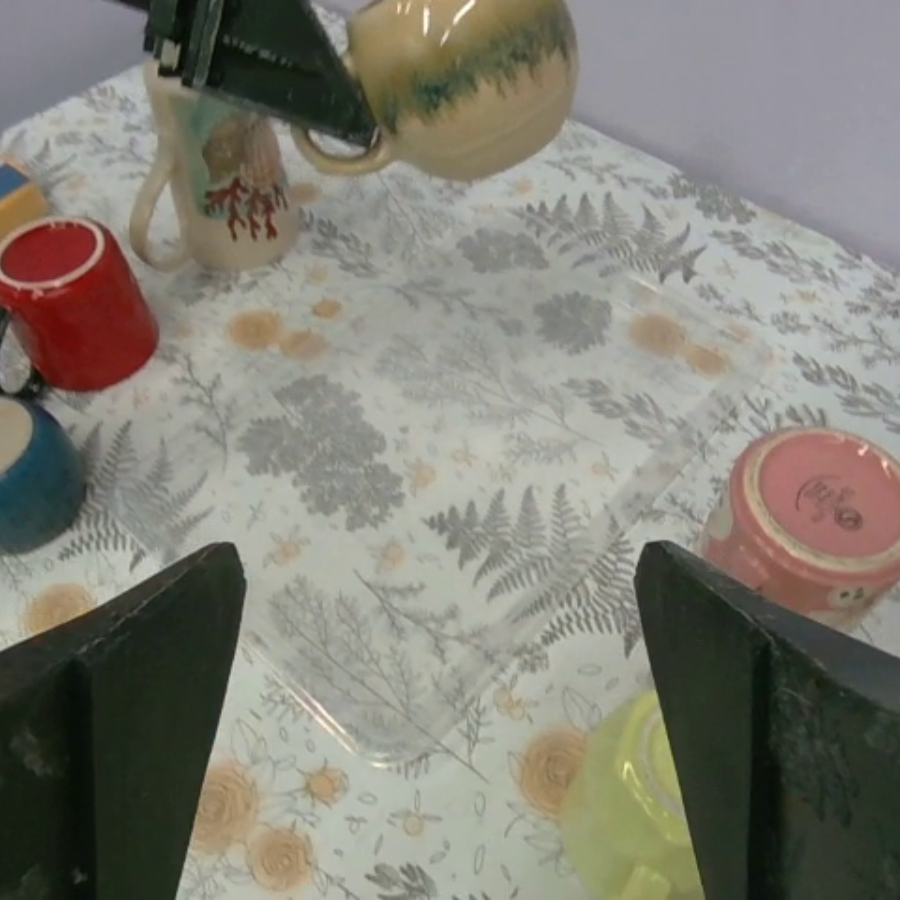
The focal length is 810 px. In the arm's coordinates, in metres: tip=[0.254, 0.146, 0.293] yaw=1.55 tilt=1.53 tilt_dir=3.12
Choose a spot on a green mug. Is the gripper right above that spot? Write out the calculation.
Green mug: pixel (625, 825)
Going straight down, the gripper lands at: (452, 873)
Offset right in the picture ≈ 0.064 m
Offset up in the picture ≈ -0.002 m
Picture right, in the arm's axes = (cos(yaw), sin(yaw)) = (cos(1.55), sin(1.55)) = (0.021, 1.000)
Picture up, in the arm's axes = (-sin(yaw), cos(yaw)) = (-1.000, 0.021)
Move = offset right * picture right + offset up * picture up = 0.064 * (0.021, 1.000) + (-0.002) * (-1.000, 0.021) = (0.003, 0.064) m
Target = tip + move = (0.254, 0.146) + (0.003, 0.064) = (0.257, 0.210) m
Length of the move = sqrt(0.003^2 + 0.064^2) = 0.064 m
Lined up (within 0.02 m)? 0.064 >= 0.02, so no
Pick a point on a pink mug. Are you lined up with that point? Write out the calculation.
Pink mug: pixel (812, 539)
Going straight down, the gripper lands at: (452, 873)
Offset right in the picture ≈ 0.156 m
Offset up in the picture ≈ 0.108 m
Picture right, in the arm's axes = (cos(yaw), sin(yaw)) = (cos(1.55), sin(1.55)) = (0.021, 1.000)
Picture up, in the arm's axes = (-sin(yaw), cos(yaw)) = (-1.000, 0.021)
Move = offset right * picture right + offset up * picture up = 0.156 * (0.021, 1.000) + 0.108 * (-1.000, 0.021) = (-0.105, 0.158) m
Target = tip + move = (0.254, 0.146) + (-0.105, 0.158) = (0.149, 0.304) m
Length of the move = sqrt((-0.105)^2 + 0.158^2) = 0.190 m
Lined up (within 0.02 m)? 0.190 >= 0.02, so no
